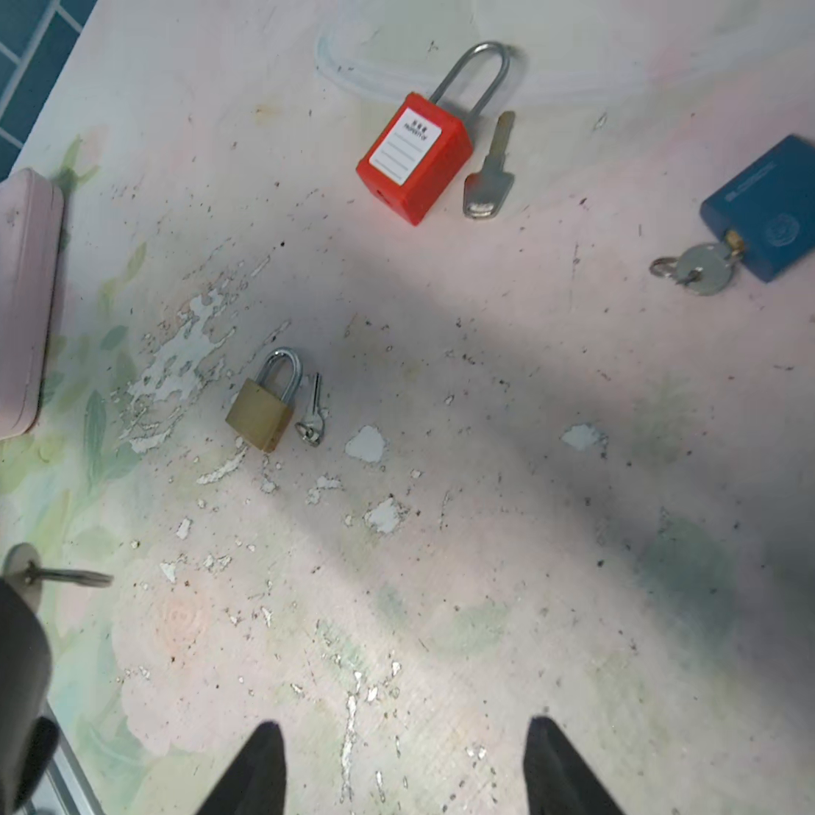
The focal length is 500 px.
To push the brass padlock at (260,415) away from the red plastic padlock at (421,148), should I put my hand on the right or left side of the brass padlock at (260,415), as seen from the camera? right
If the brass padlock at (260,415) were nudged slightly to the left in the image, would the gap between it and the red plastic padlock at (421,148) in the photo shrink? no
If the photo were a map with north at the top, would the red plastic padlock at (421,148) be south of the brass padlock at (260,415)? no
